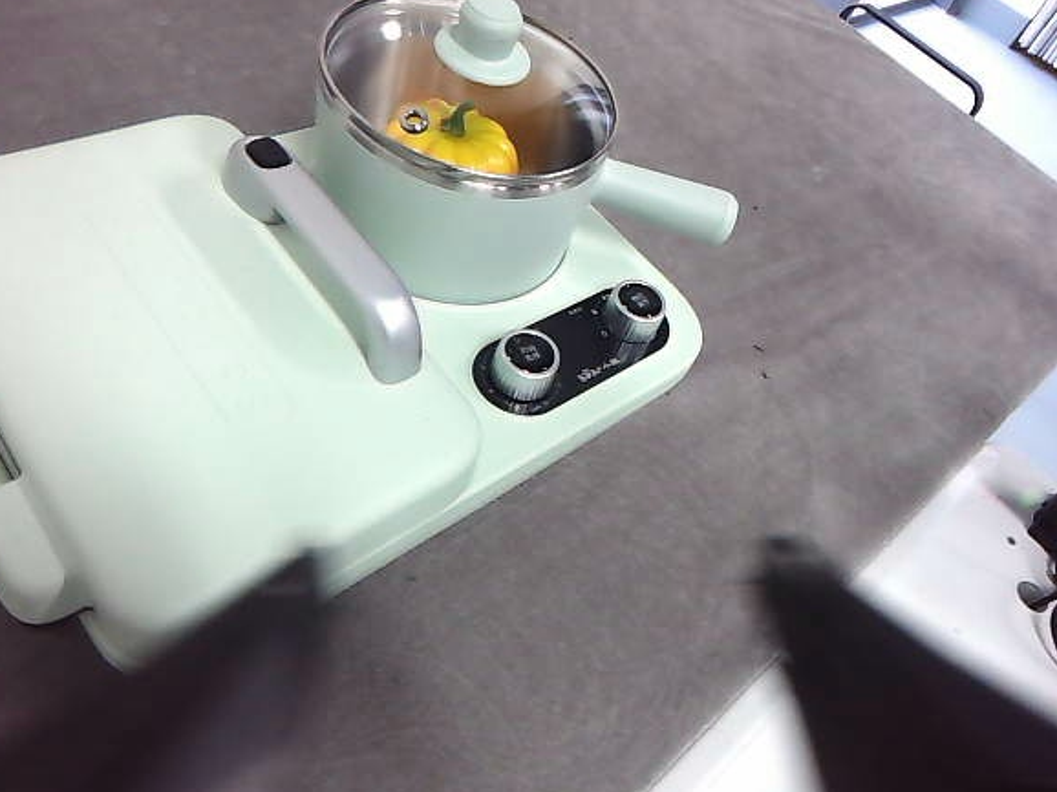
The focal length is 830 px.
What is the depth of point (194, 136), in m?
0.435
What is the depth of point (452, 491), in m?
0.375
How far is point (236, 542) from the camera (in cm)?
31.4
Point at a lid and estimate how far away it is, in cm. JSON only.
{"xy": [408, 57], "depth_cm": 45.6}
